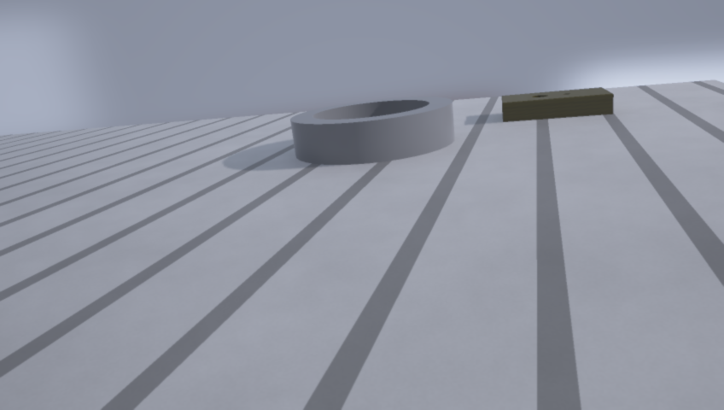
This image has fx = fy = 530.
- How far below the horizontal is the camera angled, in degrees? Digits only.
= 17
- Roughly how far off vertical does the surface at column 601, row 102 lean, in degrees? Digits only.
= 0
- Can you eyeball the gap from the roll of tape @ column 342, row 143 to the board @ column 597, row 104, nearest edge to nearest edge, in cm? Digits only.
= 5
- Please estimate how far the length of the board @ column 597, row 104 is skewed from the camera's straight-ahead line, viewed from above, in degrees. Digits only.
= 74
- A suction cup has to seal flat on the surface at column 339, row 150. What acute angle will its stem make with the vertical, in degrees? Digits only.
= 90
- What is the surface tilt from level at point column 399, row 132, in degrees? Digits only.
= 90
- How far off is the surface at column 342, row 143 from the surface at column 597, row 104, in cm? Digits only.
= 18
